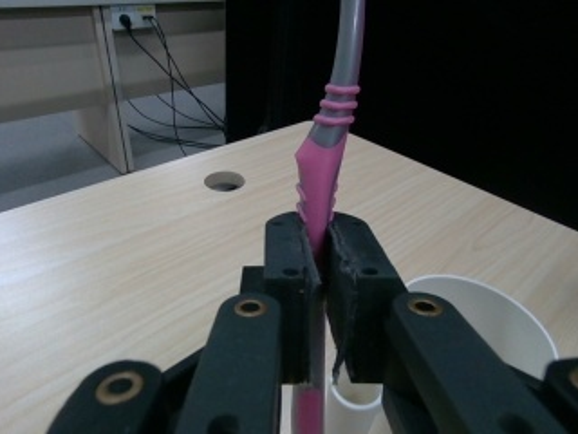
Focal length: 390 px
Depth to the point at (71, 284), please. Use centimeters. Roughly 32.1 cm.
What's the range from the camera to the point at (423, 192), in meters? Estimated at 0.499 m.
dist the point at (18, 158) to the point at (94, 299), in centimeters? Close to 179.2 cm.
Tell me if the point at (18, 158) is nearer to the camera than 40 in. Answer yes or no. no
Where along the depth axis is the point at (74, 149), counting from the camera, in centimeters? Looks like 182.7 cm.
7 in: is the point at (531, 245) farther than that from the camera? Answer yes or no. yes
